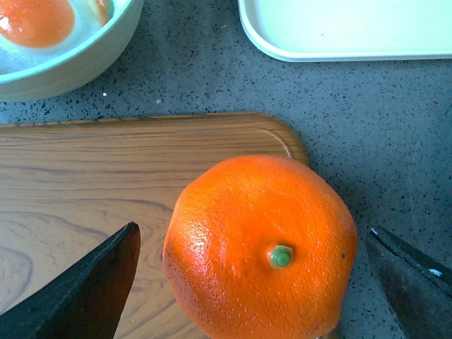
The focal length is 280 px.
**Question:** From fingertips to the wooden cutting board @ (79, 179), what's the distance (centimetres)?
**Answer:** My estimate: 10.0 cm.

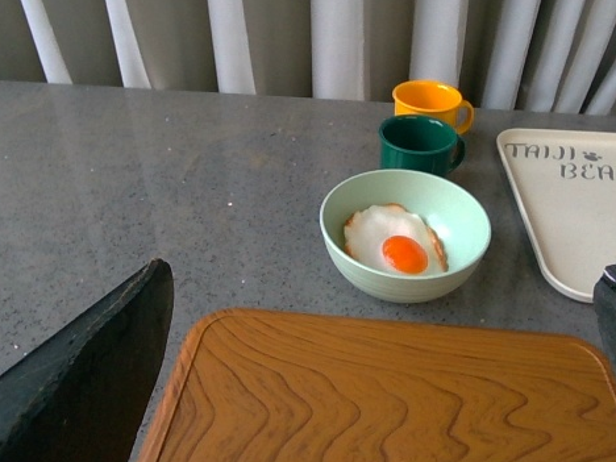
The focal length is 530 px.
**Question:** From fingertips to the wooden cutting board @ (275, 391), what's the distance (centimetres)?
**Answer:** My estimate: 26.1 cm.

